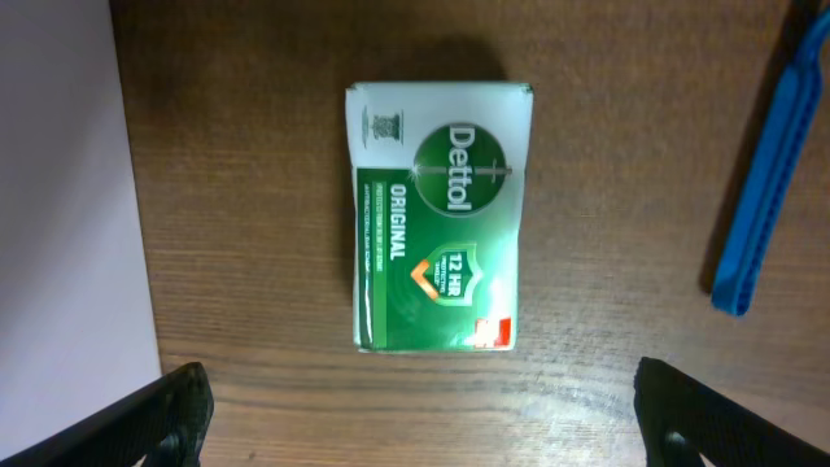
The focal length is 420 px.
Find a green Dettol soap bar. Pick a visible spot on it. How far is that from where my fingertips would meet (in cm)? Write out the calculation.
Where the fingertips would meet: pixel (410, 386), depth ~ 9.5 cm
Green Dettol soap bar: pixel (438, 134), depth ~ 12.7 cm
Forward = object depth - fingertip depth = 12.7 - 9.5 = 3.2 cm
Right of the fingertips ~ 0.9 cm
Down from the fingertips ~ -6.4 cm
Total distance = sqrt(forward**2 + right**2 + down**2) = sqrt(3.2**2 + 0.9**2 + (-6.4)**2) = 7.2 cm
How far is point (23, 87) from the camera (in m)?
0.126
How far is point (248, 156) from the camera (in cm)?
15.7
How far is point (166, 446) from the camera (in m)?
0.084
